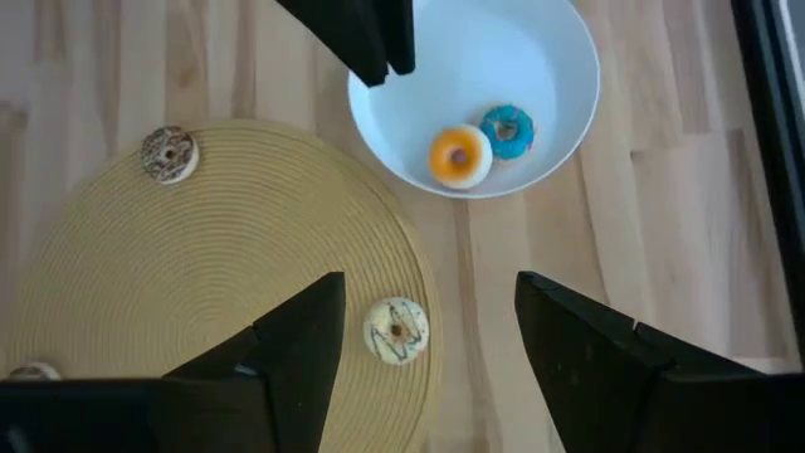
### How much space is there between your fingertips and the white plate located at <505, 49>, in centimetres? Reply in plain English.
Measured at the fingertips, my distance to the white plate is 29.7 cm.

### Which is nearer the gripper, the small blue donut located at <507, 125> or the white drizzled donut located at <395, 325>? Reply in plain English.
Relative to the fingertips, the closer of the white drizzled donut located at <395, 325> and the small blue donut located at <507, 125> is the white drizzled donut.

